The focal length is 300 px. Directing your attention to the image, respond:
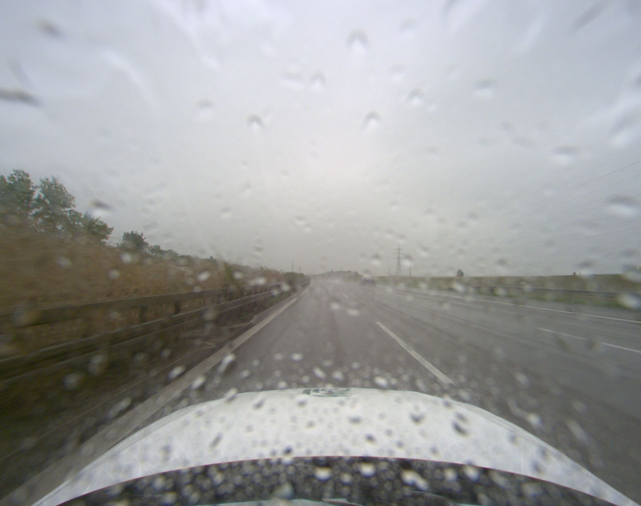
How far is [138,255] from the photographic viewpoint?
230 inches

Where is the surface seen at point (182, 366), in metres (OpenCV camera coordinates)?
(-2.36, 1.93, 5.02)

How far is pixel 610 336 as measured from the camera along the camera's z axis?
7.09 m

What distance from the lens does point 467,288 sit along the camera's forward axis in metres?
29.2

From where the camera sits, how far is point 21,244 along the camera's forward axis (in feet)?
11.9

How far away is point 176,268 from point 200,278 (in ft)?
4.63

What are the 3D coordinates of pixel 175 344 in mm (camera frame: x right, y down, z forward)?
(-2980, 1870, 6045)

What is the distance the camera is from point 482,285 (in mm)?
26496

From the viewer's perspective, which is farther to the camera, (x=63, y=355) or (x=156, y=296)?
(x=156, y=296)

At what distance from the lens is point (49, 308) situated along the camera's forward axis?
3.46 metres

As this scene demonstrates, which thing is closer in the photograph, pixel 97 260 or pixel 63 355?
pixel 63 355

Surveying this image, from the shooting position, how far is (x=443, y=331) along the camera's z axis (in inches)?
318

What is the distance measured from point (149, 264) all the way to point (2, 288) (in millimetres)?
2630

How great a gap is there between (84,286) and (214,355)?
2.50m

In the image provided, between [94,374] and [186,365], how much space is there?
1.54 m

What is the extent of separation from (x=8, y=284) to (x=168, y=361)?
2.31m

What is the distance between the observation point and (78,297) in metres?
4.19

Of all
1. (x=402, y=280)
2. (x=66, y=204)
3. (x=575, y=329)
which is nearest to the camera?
(x=575, y=329)

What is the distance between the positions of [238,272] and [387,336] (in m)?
6.81

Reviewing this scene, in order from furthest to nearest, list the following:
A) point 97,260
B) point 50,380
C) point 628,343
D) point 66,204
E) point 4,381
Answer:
point 66,204
point 628,343
point 97,260
point 50,380
point 4,381

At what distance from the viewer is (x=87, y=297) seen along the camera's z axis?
4.40 metres

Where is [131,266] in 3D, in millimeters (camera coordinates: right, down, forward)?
(-3493, 262, 5547)

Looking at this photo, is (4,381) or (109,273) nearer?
(4,381)
